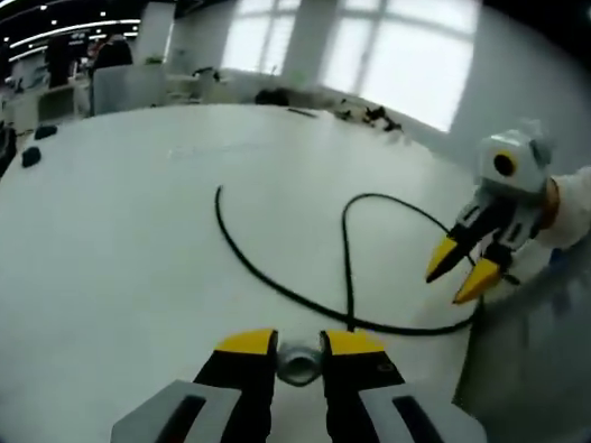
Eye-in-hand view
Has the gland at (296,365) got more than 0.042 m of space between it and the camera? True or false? True.
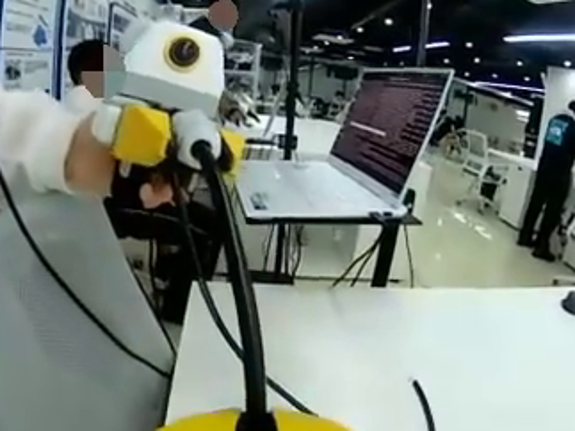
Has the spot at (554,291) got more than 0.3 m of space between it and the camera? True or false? True.
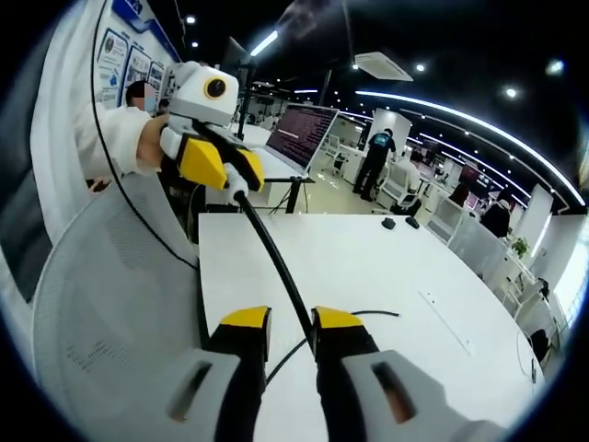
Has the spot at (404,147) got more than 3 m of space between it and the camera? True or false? True.
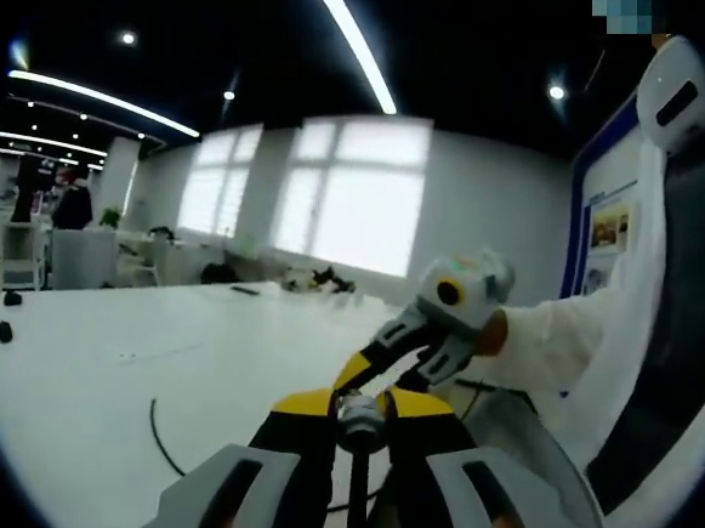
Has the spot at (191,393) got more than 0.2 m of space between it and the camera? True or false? True.
